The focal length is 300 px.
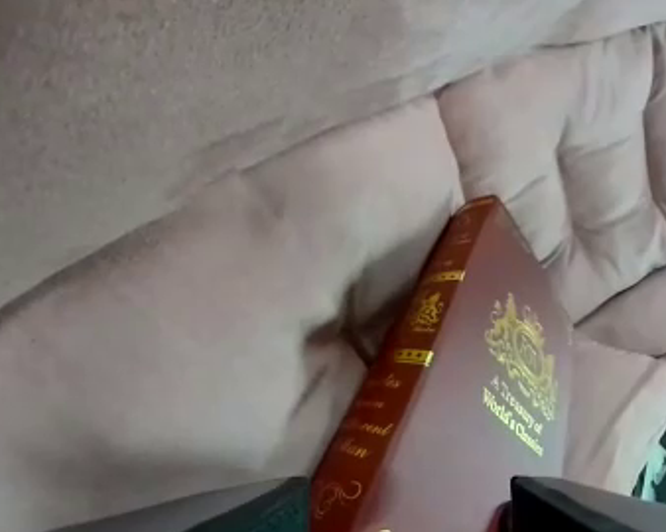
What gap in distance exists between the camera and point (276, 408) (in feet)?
0.355

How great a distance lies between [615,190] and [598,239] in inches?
2.64

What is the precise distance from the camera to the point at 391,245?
17.0 centimetres

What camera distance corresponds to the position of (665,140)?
0.226 m

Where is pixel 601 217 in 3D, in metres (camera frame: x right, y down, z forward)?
(0.325, -0.079, 0.283)

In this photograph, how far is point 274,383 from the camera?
10.9 centimetres

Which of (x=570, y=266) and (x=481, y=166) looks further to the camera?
(x=570, y=266)

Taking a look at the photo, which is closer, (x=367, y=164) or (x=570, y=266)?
(x=367, y=164)

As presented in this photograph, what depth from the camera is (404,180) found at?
17.9 centimetres

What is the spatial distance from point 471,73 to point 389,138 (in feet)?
0.450

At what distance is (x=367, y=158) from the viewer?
154 mm

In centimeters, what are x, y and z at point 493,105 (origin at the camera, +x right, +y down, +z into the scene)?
(13.1, -15.0, 23.3)

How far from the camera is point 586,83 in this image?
0.220 meters

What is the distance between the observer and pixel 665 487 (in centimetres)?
101.0

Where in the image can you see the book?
(458, 424)

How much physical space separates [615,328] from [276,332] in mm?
438

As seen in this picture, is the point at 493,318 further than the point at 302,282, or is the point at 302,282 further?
the point at 493,318

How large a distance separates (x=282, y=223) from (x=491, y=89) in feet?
0.770
